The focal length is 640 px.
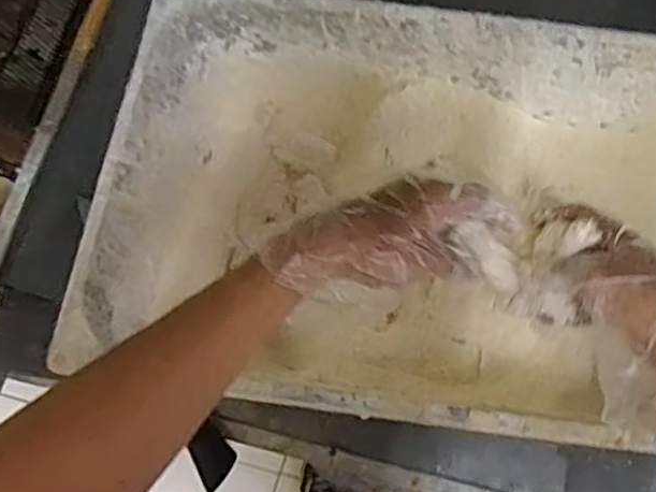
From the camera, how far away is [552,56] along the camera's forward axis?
52.2cm

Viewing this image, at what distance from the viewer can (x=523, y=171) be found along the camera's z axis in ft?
1.944

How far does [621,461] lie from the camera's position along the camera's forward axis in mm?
524

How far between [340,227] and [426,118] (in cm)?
24.9

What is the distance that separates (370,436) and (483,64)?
34.9 cm

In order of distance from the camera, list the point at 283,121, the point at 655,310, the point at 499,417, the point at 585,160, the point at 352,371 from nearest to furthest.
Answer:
the point at 655,310 → the point at 499,417 → the point at 352,371 → the point at 585,160 → the point at 283,121

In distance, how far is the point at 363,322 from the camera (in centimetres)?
55.9

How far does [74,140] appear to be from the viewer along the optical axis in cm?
67.4

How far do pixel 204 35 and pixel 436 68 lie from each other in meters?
0.204

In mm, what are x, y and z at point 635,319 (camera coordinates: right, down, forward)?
(187, 45, 361)

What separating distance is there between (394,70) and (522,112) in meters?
0.132

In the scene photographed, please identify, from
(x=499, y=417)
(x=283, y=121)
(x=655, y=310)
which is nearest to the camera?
(x=655, y=310)

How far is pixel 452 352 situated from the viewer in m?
0.555

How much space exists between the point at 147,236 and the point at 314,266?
0.812 feet

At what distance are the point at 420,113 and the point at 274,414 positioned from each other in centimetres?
30.8

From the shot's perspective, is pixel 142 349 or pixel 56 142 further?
pixel 56 142

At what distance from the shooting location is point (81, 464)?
1.092ft

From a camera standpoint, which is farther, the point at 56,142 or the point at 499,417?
the point at 56,142

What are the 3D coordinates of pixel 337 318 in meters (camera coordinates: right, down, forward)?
(0.013, 0.063, 0.565)

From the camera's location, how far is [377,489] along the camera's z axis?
0.841 meters

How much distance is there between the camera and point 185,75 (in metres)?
0.607

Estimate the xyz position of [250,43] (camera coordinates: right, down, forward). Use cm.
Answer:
(-6.4, -18.5, 62.0)

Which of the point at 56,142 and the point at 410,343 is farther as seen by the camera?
the point at 56,142
